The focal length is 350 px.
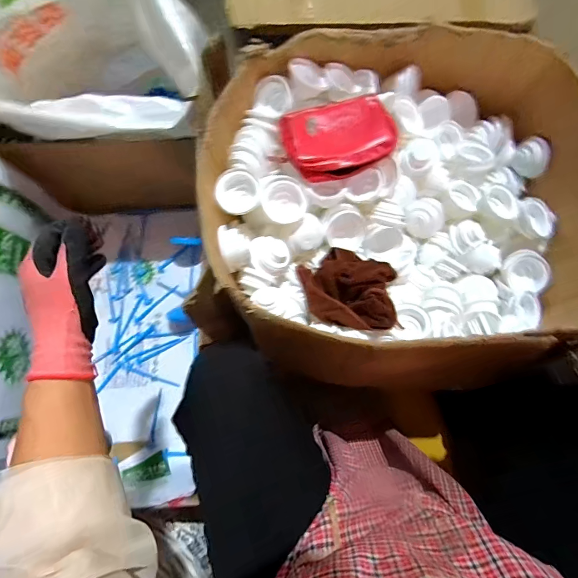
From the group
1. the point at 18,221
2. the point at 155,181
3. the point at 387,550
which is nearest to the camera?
the point at 387,550

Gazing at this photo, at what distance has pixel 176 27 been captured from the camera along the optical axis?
627mm

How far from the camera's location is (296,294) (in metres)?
0.601

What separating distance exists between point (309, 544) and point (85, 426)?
0.259m

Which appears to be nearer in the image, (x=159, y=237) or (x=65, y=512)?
(x=65, y=512)

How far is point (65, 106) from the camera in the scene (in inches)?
26.14

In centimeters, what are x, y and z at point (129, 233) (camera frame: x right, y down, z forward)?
(-39.7, -13.6, 93.0)

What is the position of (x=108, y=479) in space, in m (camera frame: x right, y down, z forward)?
(-0.170, 0.182, 0.335)

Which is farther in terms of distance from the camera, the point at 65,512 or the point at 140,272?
the point at 140,272

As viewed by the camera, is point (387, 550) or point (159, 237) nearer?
point (387, 550)

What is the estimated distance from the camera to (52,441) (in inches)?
12.70

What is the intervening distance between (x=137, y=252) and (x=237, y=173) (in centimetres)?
46.1

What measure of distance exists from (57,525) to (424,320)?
51.1 centimetres

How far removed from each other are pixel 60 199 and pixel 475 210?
901mm

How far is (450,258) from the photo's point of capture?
65.8 cm

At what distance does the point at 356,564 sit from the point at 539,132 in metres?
0.770

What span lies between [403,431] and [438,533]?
1.586 ft

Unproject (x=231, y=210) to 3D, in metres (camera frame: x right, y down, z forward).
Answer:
(-0.090, -0.126, 0.583)

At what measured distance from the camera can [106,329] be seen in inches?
34.10

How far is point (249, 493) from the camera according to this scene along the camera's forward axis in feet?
1.461

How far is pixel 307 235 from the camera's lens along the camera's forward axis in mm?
592

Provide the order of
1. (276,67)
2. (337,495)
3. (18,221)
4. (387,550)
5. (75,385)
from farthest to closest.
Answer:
(18,221) > (276,67) > (337,495) > (75,385) > (387,550)

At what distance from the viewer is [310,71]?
2.116 feet
